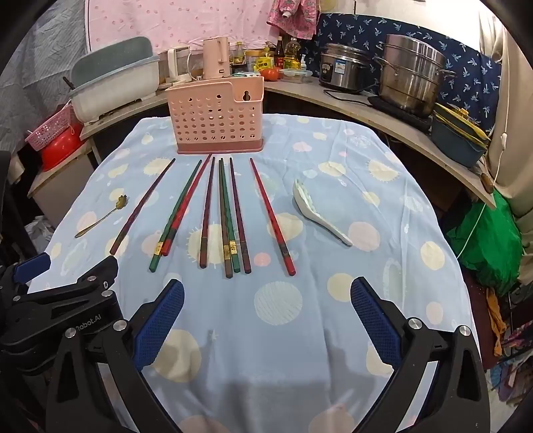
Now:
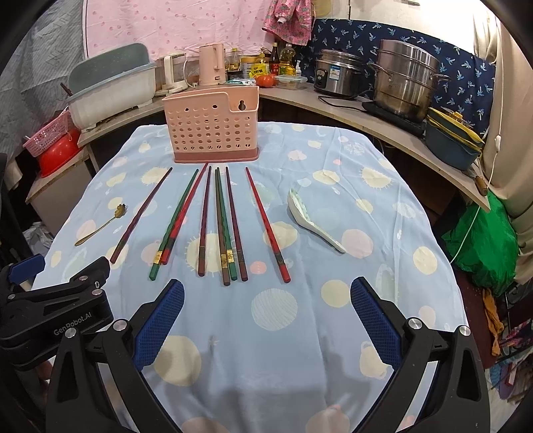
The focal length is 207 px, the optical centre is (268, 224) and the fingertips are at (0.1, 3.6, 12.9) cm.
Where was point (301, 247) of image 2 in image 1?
[306, 238]
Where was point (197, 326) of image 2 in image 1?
[197, 320]
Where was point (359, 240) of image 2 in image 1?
[366, 233]
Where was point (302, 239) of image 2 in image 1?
[308, 231]
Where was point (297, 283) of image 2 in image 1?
[302, 276]
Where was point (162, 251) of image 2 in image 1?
[163, 242]
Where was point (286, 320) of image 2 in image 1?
[290, 314]
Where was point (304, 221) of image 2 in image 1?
[310, 213]
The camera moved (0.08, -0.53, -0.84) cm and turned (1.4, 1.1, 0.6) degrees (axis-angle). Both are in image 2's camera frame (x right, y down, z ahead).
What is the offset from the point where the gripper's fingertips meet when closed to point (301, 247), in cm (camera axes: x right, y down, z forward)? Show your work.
Match in image 1: (306, 238)
Lens distortion: small
With the camera's turn undone = (306, 238) rotated by (-1.4, -1.1, -0.6) degrees = (302, 243)
Shift in y = 243 - 247 = -4 px, too small to triangulate
Depth by eye ≈ 26.1 cm
Right of the camera = (x - centre x) · depth / focal length = (301 - 268) · 26.1 / 207 = 4.2 cm
Down from the camera = (y - centre y) · depth / focal length = (247 - 224) · 26.1 / 207 = 2.9 cm
From the fingertips = (right, down, depth) - fingertips = (4.2, 2.9, 26.1) - (0.1, 3.6, 12.9) = (4.1, -0.7, 13.2) cm
Would closing now pinch that exact spot? no
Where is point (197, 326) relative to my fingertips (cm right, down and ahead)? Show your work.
Match in image 1: (197, 320)
Lens distortion: too large to triangulate
Depth by eye ≈ 18.2 cm
Right of the camera ≈ -7.1 cm
Down from the camera ≈ 10.4 cm
From the fingertips = (right, down, depth) - fingertips = (-7.1, 10.4, 18.2) - (0.1, 3.6, 12.9) = (-7.2, 6.8, 5.3) cm
Would closing now pinch that exact spot? no
